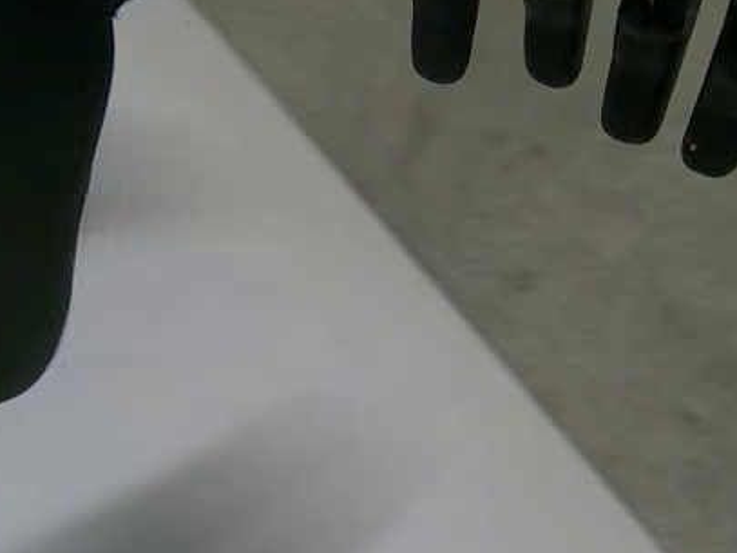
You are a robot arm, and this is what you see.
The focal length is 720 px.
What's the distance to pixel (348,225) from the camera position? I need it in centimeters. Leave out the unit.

71.1

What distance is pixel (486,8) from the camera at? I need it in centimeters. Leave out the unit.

67.0

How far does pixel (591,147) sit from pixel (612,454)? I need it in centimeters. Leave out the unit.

29.2

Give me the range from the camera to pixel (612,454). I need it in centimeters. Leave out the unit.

67.0

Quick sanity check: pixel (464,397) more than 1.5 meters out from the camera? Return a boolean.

False

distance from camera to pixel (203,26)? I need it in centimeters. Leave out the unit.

80.5

